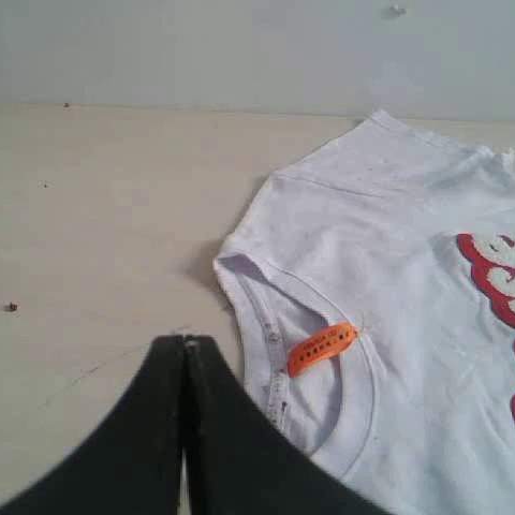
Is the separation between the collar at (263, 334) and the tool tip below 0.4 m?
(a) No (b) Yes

(b)

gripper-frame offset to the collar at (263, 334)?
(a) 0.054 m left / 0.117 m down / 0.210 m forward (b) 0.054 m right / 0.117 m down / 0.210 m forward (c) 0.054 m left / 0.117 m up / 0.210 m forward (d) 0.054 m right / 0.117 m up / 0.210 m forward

(b)

